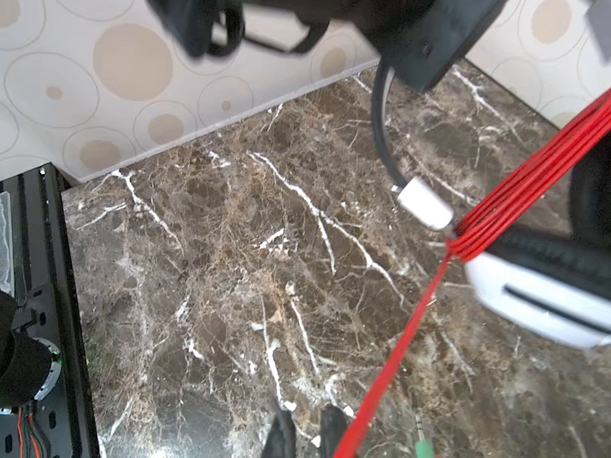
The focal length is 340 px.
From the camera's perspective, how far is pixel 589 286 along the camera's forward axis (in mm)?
164

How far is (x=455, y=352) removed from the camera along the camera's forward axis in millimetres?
351

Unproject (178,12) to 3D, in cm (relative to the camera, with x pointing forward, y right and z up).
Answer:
(9.5, -3.5, 5.6)

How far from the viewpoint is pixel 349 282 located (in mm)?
400

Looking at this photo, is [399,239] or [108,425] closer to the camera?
[108,425]

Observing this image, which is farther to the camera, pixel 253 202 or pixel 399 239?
pixel 253 202

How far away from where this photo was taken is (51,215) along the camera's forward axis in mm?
475

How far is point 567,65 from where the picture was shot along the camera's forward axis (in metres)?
0.501

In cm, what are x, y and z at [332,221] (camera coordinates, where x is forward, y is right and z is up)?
(44.6, 3.6, 0.9)

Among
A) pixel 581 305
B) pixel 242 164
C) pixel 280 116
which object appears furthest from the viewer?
pixel 280 116

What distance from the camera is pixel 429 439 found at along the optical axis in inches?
12.27

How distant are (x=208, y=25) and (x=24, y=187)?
56.1 centimetres

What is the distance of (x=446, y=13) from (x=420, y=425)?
31.9 cm

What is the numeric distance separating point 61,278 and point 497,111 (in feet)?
2.190

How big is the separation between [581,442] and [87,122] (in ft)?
2.317

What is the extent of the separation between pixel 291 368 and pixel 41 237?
0.378 meters

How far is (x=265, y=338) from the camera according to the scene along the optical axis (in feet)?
1.213

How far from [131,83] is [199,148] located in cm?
12.9

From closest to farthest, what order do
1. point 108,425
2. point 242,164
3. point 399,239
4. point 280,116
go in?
point 108,425
point 399,239
point 242,164
point 280,116

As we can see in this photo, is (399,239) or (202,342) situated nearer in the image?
(202,342)

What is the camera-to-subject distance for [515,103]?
1.790 ft

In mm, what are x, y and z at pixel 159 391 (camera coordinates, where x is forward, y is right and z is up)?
(348, -151, -159)

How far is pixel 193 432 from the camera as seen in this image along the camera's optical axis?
32.6 centimetres
